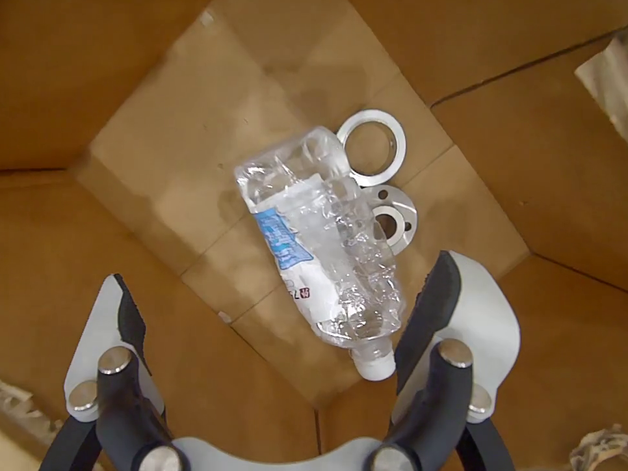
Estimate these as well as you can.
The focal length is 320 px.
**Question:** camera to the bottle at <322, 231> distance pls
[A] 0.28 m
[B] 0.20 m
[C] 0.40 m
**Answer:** B

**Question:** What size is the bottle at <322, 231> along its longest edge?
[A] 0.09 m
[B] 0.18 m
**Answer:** B

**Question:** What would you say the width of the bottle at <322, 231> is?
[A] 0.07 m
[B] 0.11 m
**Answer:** A

